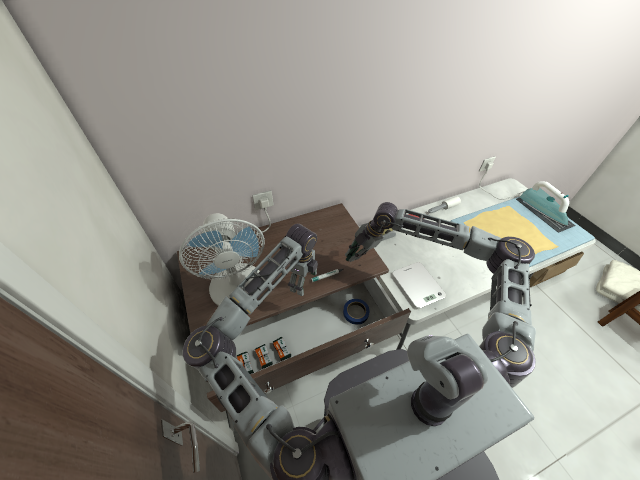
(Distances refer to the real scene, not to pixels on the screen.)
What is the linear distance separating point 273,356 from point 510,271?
0.886 metres

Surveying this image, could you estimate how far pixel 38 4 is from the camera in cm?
68.8

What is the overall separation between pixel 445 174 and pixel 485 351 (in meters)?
1.268

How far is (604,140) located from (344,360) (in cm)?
243.2

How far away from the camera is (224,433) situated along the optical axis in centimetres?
143.4

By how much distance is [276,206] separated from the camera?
1400 millimetres

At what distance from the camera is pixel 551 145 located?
199.1cm

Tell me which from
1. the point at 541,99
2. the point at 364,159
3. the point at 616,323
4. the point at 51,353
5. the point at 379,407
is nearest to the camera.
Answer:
the point at 51,353

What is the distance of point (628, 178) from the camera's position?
2358mm

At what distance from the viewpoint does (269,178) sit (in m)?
1.275

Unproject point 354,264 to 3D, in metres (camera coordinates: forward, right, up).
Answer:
(1.302, 0.145, -0.103)

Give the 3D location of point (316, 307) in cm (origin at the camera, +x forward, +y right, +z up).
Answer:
(136.9, -1.5, -29.9)

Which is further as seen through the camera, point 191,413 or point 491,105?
point 491,105

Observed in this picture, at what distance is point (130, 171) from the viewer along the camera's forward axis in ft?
3.369

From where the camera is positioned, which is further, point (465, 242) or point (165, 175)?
point (165, 175)

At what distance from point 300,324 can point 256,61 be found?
3.230 feet

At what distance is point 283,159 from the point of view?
4.060ft

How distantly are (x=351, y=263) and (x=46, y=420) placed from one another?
1028 millimetres

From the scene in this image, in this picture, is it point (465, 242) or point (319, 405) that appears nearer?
point (465, 242)

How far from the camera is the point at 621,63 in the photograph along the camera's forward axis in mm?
1685

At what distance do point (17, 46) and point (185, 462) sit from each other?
1.106m

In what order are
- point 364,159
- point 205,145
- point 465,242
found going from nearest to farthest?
point 465,242 → point 205,145 → point 364,159

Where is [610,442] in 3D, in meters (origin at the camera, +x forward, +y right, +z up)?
(1.697, 1.595, -1.112)
